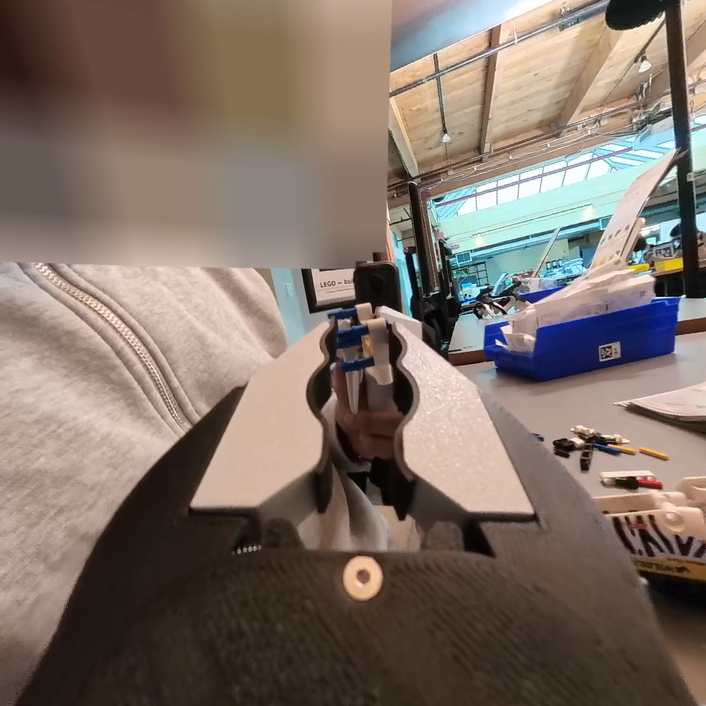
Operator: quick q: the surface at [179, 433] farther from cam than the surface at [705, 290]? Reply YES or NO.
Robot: NO
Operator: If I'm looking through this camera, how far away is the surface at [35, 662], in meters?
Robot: 0.116
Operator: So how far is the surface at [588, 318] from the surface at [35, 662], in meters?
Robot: 0.713
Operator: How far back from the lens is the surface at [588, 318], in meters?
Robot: 0.564
